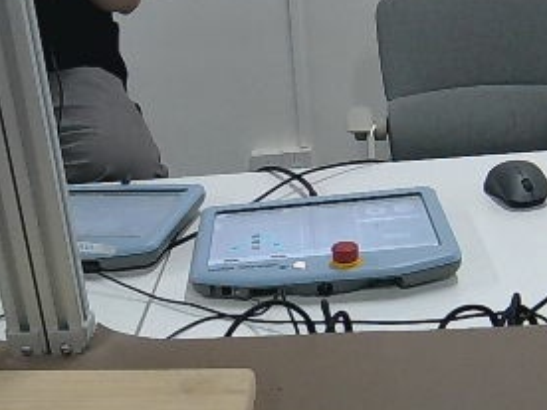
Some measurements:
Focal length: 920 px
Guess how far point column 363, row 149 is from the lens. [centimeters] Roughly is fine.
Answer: I'd say 213cm.
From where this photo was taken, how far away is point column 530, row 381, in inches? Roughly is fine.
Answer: The depth is 25in.
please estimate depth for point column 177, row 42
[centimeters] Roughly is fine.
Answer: I'd say 259cm.
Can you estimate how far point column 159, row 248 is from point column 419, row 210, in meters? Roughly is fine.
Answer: About 0.32m.
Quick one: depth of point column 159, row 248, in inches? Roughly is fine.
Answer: Close to 44in.
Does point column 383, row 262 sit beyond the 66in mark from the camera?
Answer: No
